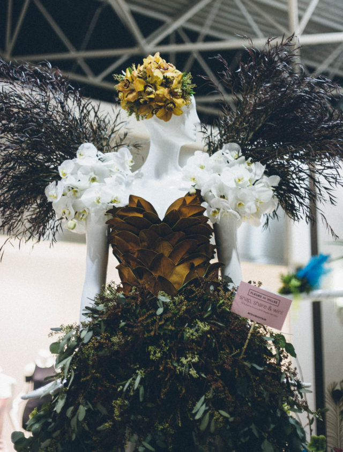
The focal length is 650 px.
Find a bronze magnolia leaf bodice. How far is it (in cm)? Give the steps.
Position in the image: (162, 243)
Edges: (111, 243), (213, 245)
Size in the image = √((213 − 111)² + (245 − 243)²) = 102 px
True size ≈ 26.6 cm
Distance = focal length × true size / size in the image = 650 × 26.6 / 102 = 169.5 cm
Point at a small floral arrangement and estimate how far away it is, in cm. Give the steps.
Position in the image: (231, 185)
Edges: (188, 160), (274, 208)
Size in the image = √((274 − 188)² + (208 − 160)²) = 98 px
True size ≈ 27.0 cm
Distance = focal length × true size / size in the image = 650 × 27.0 / 98 = 179.1 cm
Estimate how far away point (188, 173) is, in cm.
182.7
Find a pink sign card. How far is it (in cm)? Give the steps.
Position in the image: (261, 306)
Edges: (235, 295), (286, 315)
Size in the image = √((286 − 235)² + (315 − 295)²) = 55 px
True size ≈ 12.8 cm
Distance = focal length × true size / size in the image = 650 × 12.8 / 55 = 151.3 cm
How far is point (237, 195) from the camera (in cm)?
175.5
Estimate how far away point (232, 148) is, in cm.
184.3
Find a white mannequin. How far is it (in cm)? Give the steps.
Position in the image: (160, 196)
Edges: (83, 319), (194, 99)
Size in the image = √((194 − 83)² + (319 − 99)²) = 246 px
True size ≈ 71.0 cm
Distance = focal length × true size / size in the image = 650 × 71.0 / 246 = 187.6 cm
